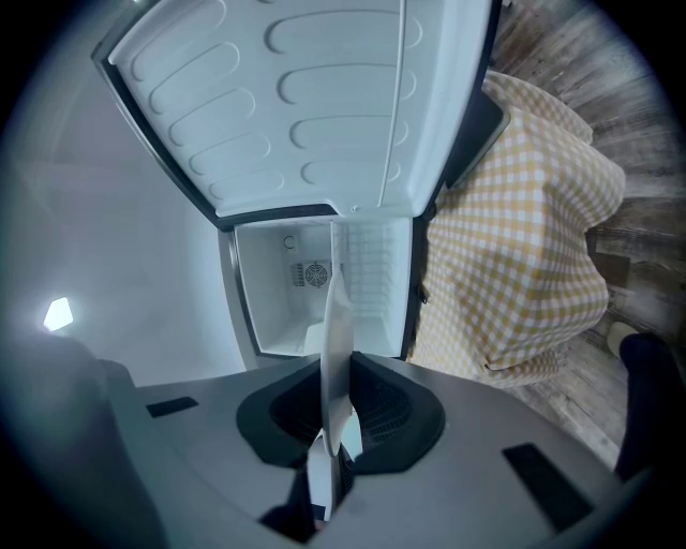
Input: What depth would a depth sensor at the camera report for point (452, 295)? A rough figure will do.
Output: Around 25 cm.
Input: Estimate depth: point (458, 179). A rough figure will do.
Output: Around 21 cm.
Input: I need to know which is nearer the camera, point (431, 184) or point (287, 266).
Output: Point (431, 184).
